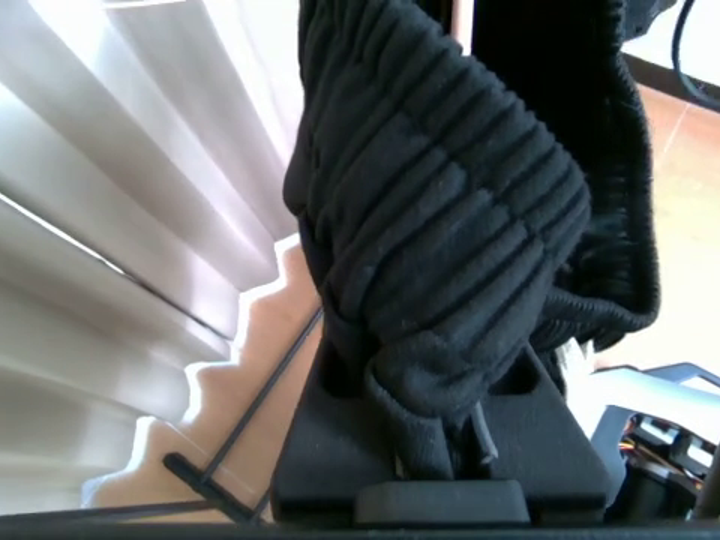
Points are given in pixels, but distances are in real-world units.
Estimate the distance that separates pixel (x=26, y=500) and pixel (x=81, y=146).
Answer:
30.9 inches.
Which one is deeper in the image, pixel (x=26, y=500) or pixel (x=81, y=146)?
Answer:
Pixel (x=26, y=500).
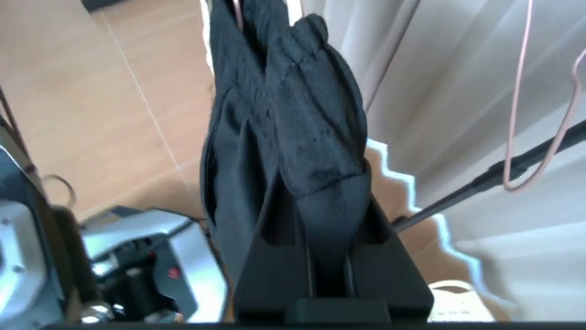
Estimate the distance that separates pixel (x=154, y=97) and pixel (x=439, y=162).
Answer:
50.3 inches.
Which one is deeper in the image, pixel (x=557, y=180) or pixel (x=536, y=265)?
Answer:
Pixel (x=536, y=265).
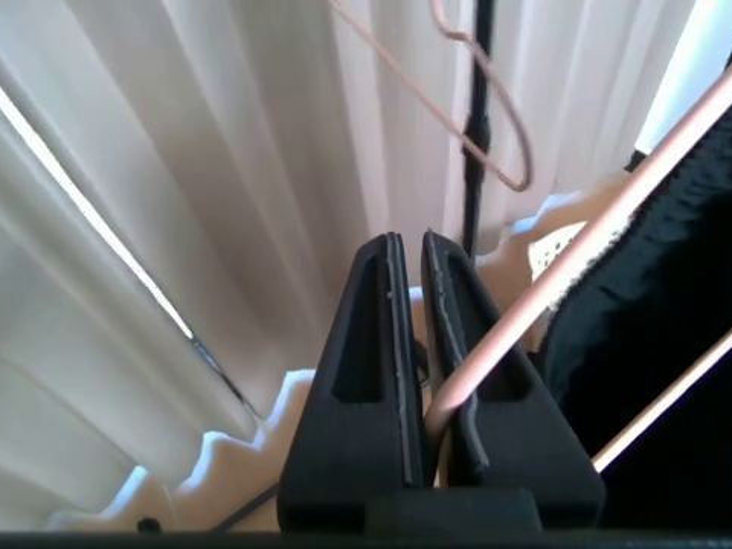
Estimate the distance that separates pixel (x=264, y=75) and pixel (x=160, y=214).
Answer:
10.2 inches.
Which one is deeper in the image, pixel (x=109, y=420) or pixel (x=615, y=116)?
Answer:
Pixel (x=615, y=116).
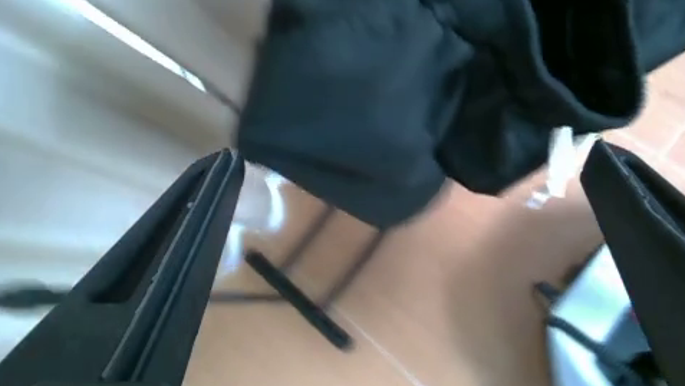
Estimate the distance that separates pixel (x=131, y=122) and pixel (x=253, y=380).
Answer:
32.7 inches.
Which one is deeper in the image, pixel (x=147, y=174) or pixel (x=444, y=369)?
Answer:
Pixel (x=444, y=369).
